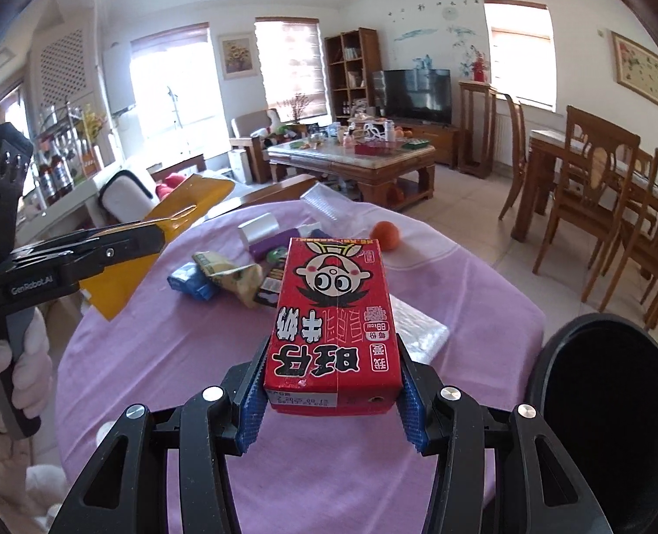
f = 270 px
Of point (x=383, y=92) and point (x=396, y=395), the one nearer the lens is point (x=396, y=395).
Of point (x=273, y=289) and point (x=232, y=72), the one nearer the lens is point (x=273, y=289).
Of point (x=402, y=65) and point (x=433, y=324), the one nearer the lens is point (x=433, y=324).
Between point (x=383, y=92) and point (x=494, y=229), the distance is 269 centimetres.
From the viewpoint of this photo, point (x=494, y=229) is 170 centimetres away.
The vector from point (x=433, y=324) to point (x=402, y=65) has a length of 411 centimetres.
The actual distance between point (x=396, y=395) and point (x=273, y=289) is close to 20 centimetres.
